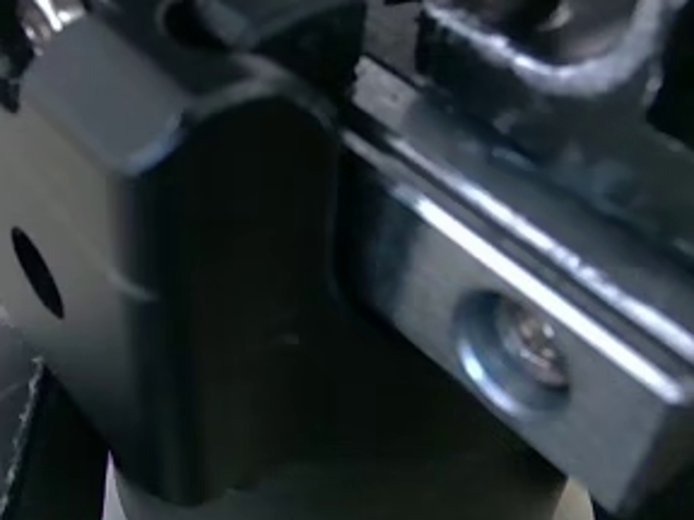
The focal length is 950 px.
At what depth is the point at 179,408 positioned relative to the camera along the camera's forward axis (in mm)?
52

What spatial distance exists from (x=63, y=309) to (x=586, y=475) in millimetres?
30

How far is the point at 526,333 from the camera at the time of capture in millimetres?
48

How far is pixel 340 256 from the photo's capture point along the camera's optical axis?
5.3cm

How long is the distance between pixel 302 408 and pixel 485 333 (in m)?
0.013

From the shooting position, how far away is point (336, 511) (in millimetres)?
71

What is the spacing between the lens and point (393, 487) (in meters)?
0.069

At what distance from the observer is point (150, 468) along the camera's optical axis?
0.055 m

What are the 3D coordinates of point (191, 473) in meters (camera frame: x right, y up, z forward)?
(-0.009, -0.012, 0.055)

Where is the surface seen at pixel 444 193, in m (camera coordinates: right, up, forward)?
(0.005, 0.003, 0.049)

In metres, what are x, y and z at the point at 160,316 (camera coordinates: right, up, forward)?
(-0.010, -0.003, 0.049)

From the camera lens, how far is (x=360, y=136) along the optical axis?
0.165 ft

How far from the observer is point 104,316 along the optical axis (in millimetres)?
50

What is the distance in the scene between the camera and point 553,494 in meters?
0.079
